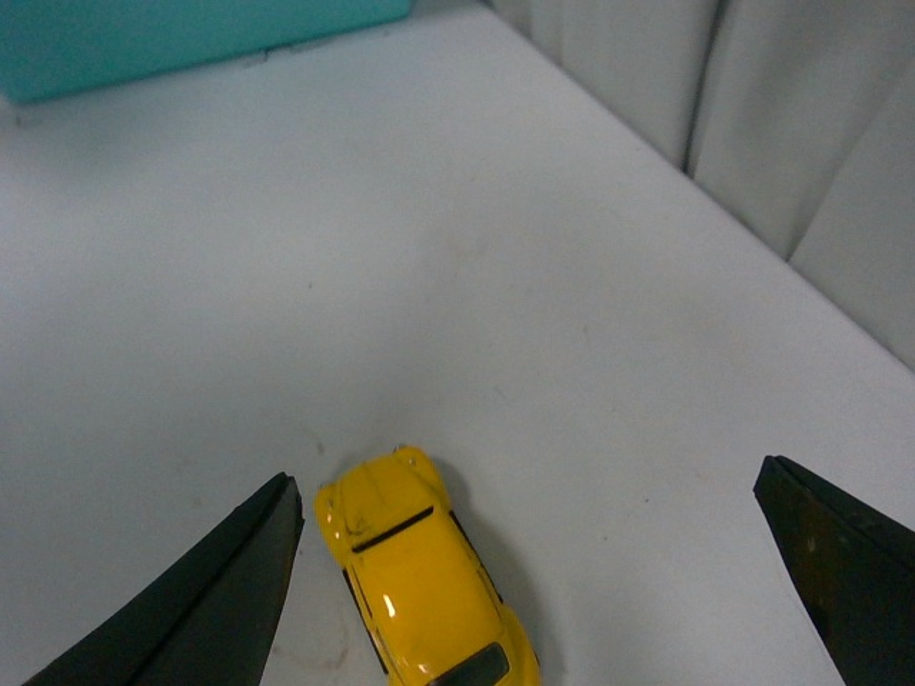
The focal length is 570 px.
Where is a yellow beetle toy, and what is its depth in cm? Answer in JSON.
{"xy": [419, 575], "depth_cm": 17.5}
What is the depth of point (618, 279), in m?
0.299
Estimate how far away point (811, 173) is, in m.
0.271
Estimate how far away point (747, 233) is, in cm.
31.7
